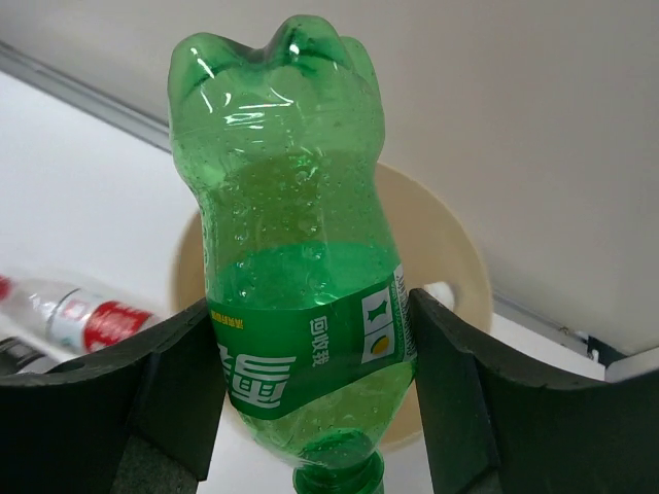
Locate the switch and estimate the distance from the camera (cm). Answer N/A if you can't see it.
N/A
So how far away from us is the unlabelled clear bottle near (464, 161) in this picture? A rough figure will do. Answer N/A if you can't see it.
N/A
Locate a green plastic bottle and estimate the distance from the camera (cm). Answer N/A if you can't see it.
(293, 237), 11 centimeters
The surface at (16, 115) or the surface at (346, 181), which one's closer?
The surface at (346, 181).
